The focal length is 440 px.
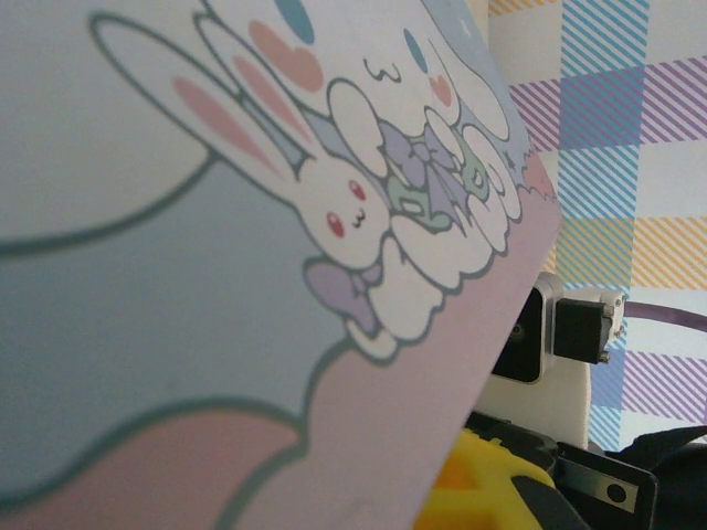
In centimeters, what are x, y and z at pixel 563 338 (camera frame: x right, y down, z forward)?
(8.5, 2.8, 17.0)

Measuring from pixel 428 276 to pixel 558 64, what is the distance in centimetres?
58.5

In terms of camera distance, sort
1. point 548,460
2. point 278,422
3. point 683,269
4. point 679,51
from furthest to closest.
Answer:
point 683,269
point 679,51
point 548,460
point 278,422

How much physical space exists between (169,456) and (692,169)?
629 mm

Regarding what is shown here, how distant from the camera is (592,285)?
572 mm

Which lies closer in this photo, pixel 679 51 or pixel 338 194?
pixel 338 194

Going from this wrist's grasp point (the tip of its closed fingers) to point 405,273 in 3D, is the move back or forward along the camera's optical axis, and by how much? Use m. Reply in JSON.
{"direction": "back", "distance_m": 0.024}

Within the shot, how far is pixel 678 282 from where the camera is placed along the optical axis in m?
0.524

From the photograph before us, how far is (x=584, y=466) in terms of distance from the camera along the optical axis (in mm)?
161

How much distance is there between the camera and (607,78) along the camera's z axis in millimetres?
515

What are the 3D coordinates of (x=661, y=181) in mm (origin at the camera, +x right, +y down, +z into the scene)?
(374, -101, 511)

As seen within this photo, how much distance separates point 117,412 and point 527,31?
2.115 feet

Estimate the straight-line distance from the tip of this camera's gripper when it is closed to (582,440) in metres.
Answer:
0.129

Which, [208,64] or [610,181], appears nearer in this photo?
[208,64]

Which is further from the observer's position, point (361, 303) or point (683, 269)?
point (683, 269)

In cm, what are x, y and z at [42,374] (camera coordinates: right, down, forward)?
(-2.4, 0.9, 3.4)

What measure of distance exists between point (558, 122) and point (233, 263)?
604 millimetres

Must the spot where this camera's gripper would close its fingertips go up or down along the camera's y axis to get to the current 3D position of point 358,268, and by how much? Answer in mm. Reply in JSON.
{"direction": "up", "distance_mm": 35}

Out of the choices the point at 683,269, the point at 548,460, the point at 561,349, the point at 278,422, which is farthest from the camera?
the point at 683,269

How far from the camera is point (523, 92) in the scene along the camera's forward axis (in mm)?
562

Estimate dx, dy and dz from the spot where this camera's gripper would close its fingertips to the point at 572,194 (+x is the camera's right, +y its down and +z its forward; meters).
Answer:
(0.293, -0.128, 0.468)

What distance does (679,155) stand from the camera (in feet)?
1.630

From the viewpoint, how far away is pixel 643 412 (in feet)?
1.889

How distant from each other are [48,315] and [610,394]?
2.292 feet

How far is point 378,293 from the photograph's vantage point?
63 mm

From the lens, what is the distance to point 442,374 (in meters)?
0.068

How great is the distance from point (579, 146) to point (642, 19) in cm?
14.6
